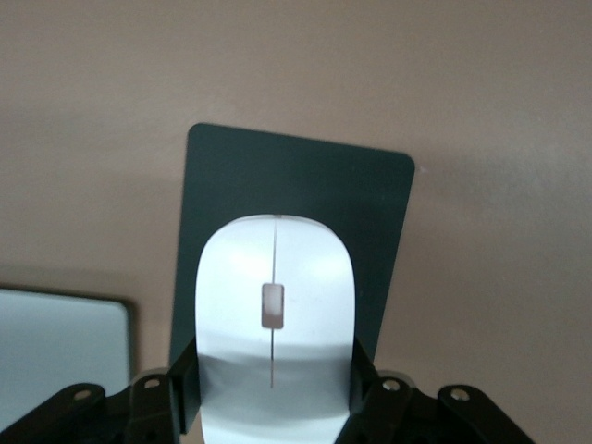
For this image, is the camera closer to the spot at (277, 409) or not, when compared with the spot at (113, 403)?
No.
Please compare the mouse seen at (275, 324) and the spot at (403, 97) and say which is nearer to the camera.
mouse seen at (275, 324)
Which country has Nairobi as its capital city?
Nairobi is the capital city of Kenya.
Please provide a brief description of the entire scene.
A white computer mouse is positioned between the black fingers of a gripper, above a dark, rounded rectangular pad on a plain beige-brown surface. Part of a pale grey object with a rounded corner is visible at the lower left.
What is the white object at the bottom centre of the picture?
The white object is a computer mouse.
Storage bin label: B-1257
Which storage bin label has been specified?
The specified storage bin label is B-1257.
what is distance between the spot at (116, 197) and the mouse seen at (275, 324)
Give it in centimeters. Just the number.
20.4
distance camera the spot at (116, 197)
Give it in centimeters. Just the number.
27.1
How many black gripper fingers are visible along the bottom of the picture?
Two gripper fingers.
